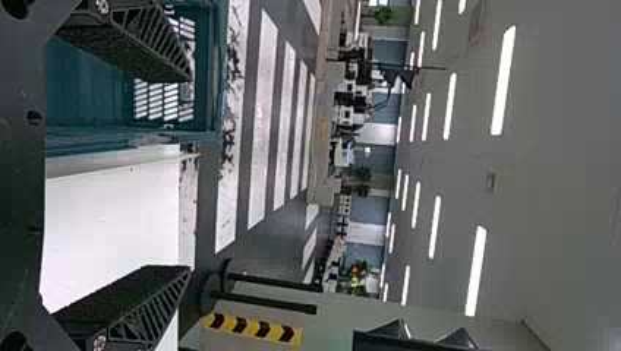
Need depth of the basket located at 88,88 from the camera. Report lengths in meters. 0.43 metres
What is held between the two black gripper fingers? Nothing
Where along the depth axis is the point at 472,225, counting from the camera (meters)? 4.34 metres
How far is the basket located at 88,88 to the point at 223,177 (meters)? 2.24 metres
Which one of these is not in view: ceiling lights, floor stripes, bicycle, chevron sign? Bicycle
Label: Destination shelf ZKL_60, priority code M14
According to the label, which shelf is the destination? The destination is shelf ZKL_60.
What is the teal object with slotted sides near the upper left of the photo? It is a plastic crate or basket.
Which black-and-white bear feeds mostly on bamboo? The giant panda
